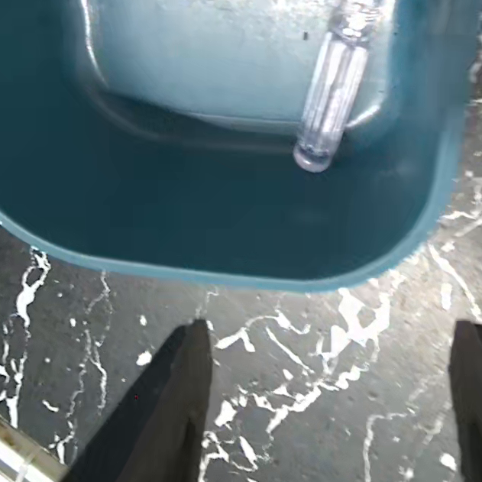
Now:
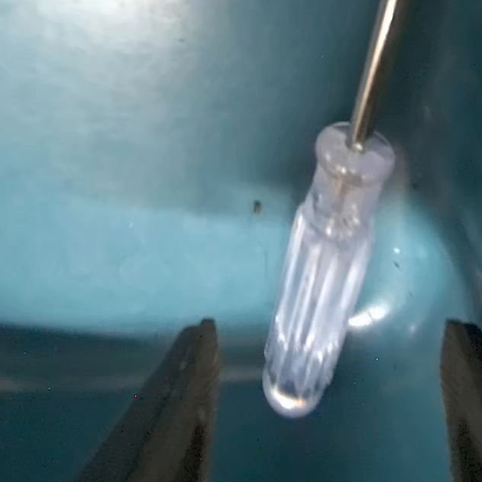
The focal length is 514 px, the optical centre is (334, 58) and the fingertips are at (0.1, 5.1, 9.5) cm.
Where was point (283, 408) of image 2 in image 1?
[304, 163]
